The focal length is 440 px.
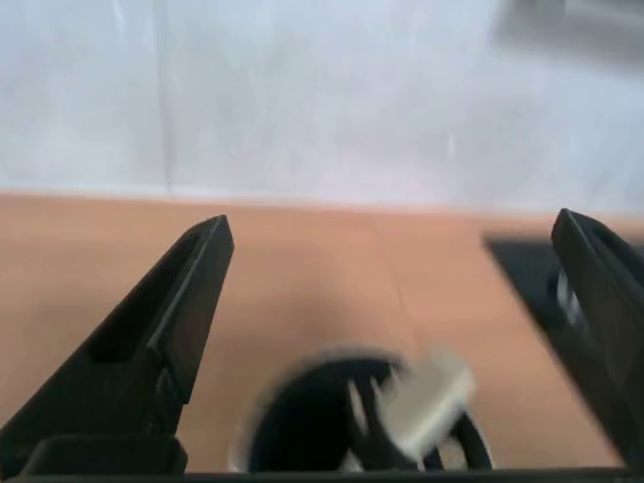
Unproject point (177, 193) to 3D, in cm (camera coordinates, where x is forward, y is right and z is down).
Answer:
(68.0, -21.4, -7.2)

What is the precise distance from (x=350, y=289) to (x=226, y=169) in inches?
11.18

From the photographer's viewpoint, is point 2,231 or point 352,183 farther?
point 352,183

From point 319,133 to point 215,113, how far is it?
15.8cm

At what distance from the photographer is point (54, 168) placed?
0.66 metres

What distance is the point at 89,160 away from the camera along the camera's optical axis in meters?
0.67

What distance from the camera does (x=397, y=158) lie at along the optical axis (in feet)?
2.43

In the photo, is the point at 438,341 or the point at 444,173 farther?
the point at 444,173

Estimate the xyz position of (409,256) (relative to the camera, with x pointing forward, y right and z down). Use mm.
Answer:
(689, 142, 24)

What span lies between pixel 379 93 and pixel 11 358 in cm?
55.1

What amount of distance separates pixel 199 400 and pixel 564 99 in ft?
2.06

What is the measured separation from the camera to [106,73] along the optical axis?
1.921ft

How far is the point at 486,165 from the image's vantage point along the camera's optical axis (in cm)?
72.6

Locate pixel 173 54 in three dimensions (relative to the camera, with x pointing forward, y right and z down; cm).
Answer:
(58.1, -18.9, -24.1)

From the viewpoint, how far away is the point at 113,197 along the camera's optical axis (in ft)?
2.09

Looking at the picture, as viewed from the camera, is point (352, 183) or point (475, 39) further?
point (352, 183)

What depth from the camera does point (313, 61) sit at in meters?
0.61

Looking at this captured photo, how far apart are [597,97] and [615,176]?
152 millimetres

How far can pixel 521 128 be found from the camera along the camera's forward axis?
677 mm

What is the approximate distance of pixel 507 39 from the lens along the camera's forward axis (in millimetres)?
602

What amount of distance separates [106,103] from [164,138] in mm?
84
